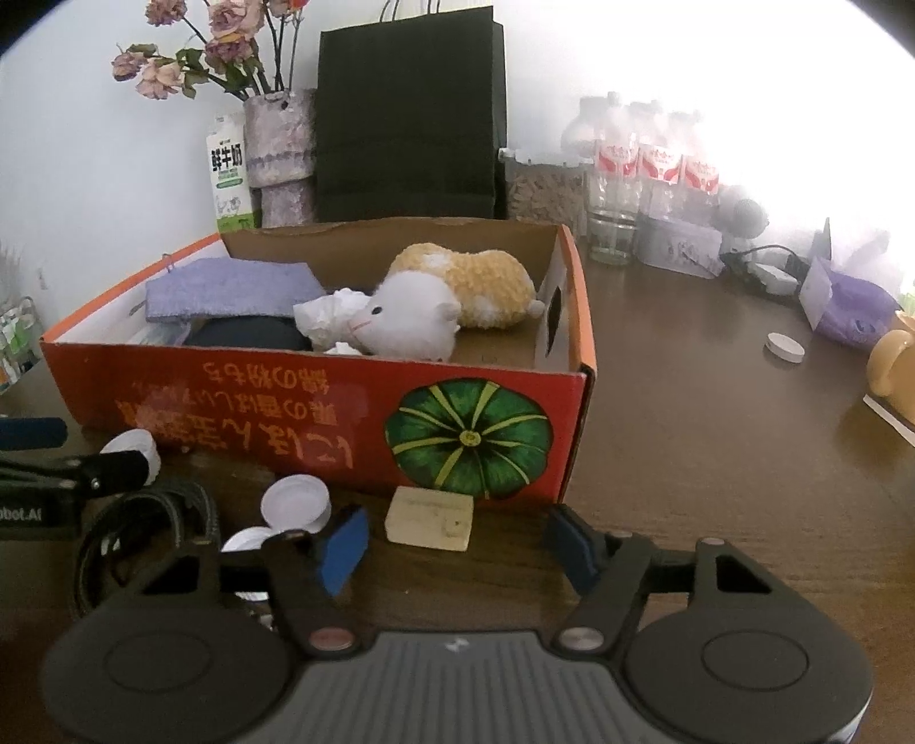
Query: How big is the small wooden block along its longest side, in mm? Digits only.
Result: 34
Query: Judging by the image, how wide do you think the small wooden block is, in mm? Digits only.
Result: 24
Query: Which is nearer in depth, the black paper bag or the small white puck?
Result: small white puck
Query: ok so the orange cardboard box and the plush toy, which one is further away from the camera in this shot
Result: plush toy
